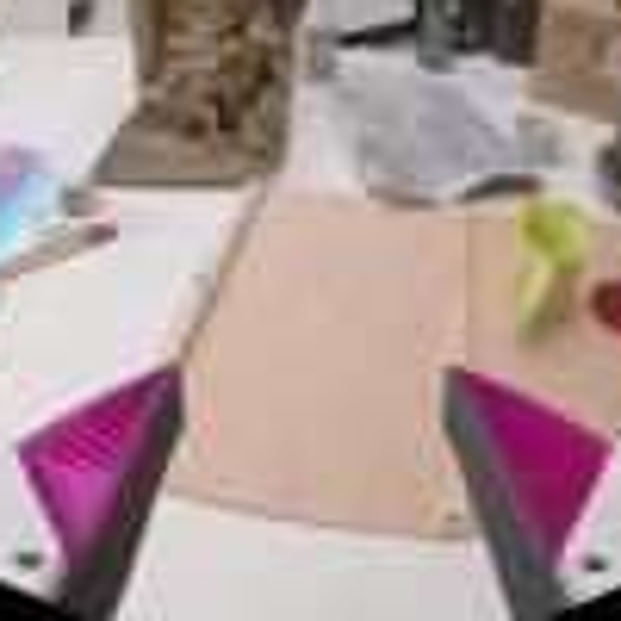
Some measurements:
What distance separates the spot at pixel (313, 270) from the camera in centimetres?
63.1 cm
What is the direct line distance between the spot at pixel (139, 338) and the long white table at (294, 549) in centimetres?
27.4 cm
